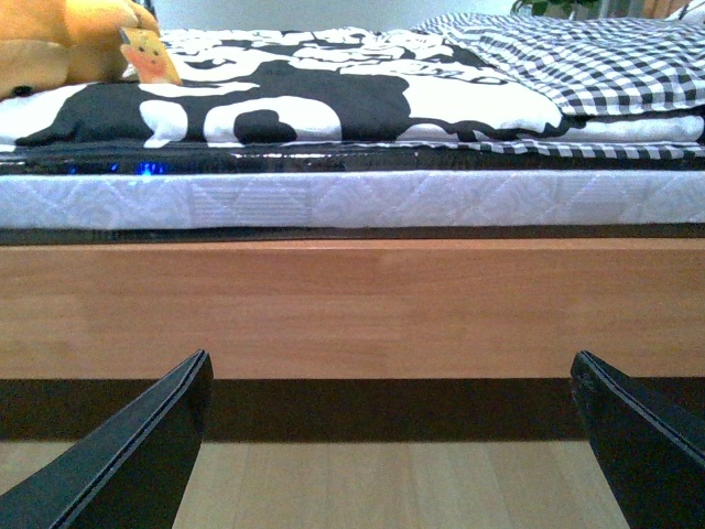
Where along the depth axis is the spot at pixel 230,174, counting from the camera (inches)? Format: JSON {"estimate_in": 15.1}
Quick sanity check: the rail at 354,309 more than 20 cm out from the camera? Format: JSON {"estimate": true}
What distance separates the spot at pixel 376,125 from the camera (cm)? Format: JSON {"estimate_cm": 39.4}
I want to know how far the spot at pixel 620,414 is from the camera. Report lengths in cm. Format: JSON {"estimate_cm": 8.3}
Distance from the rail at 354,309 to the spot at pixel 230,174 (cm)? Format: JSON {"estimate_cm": 16.8}
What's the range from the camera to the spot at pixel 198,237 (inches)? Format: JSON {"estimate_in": 15.8}
